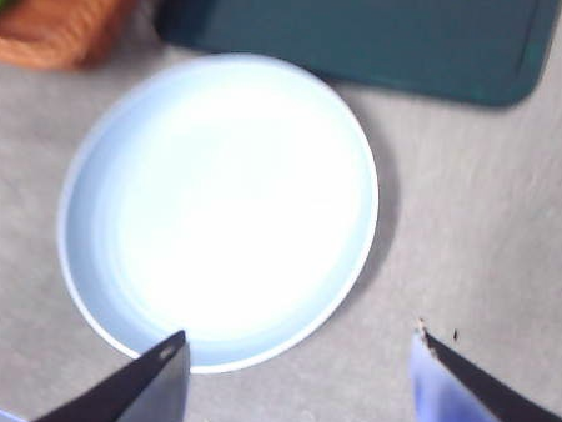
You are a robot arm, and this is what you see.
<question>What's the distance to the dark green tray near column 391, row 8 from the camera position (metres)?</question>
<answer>I'd estimate 0.378 meters.</answer>
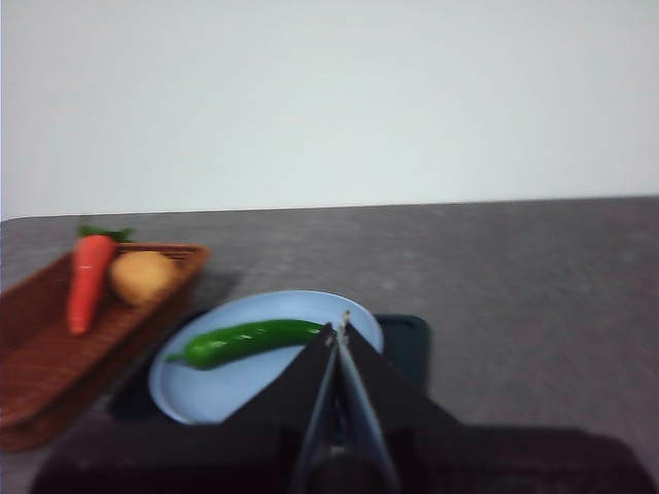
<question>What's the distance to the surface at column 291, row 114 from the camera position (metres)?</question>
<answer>I'd estimate 0.770 meters.</answer>
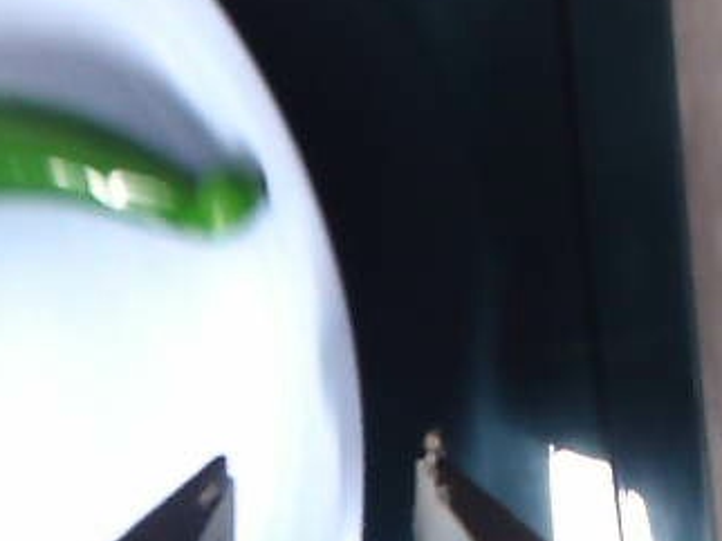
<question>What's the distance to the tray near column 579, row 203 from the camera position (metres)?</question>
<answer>I'd estimate 0.142 meters.</answer>
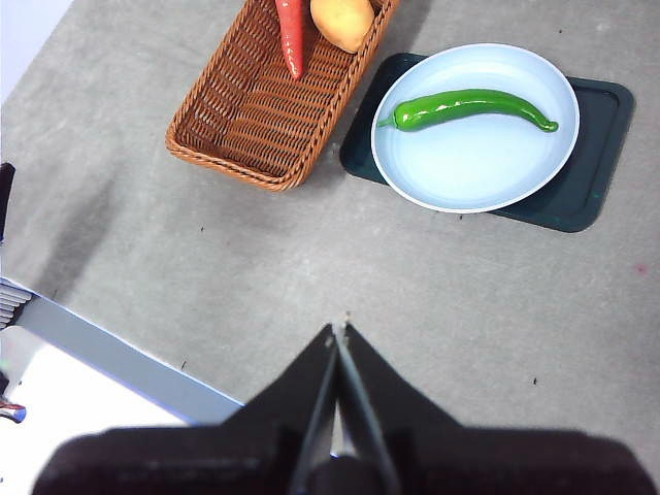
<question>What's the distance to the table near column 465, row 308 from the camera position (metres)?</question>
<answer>I'd estimate 0.435 meters.</answer>
